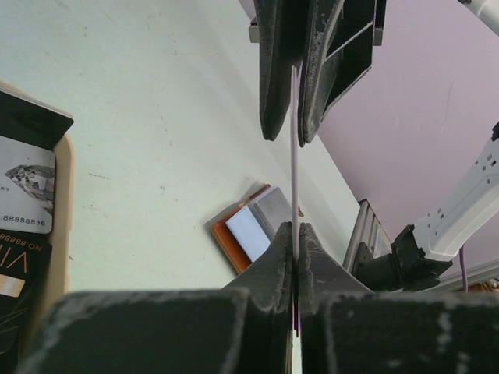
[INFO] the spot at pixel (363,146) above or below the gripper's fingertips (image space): above
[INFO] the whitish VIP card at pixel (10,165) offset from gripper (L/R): left by 153mm
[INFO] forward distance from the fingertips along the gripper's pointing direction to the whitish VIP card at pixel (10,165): 41mm
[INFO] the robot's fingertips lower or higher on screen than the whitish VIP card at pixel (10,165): lower
